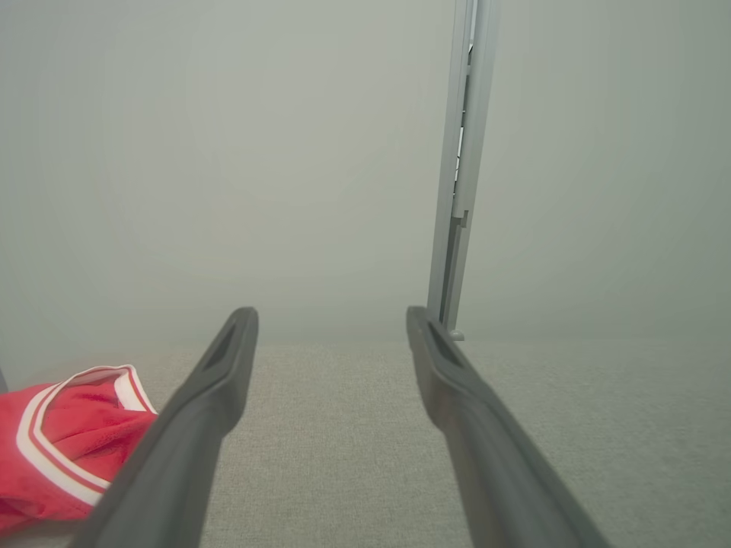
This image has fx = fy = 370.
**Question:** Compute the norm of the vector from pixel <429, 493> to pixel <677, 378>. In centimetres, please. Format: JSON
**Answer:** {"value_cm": 34.9}

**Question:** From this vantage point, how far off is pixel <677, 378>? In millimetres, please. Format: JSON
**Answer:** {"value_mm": 427}

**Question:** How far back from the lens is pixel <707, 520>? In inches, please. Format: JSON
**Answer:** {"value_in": 9.7}

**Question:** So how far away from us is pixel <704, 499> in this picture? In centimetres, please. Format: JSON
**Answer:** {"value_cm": 26.3}

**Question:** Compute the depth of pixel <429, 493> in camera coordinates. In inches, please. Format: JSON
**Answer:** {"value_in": 10.3}

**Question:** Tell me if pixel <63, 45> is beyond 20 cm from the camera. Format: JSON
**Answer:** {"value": true}

